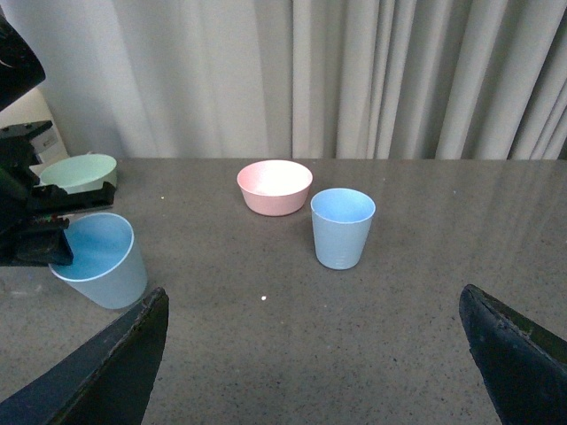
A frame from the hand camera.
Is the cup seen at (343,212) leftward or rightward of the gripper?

Right

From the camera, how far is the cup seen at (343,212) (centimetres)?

46.2 cm

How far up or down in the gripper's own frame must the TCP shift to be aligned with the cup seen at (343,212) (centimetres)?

Down by 15.6 cm

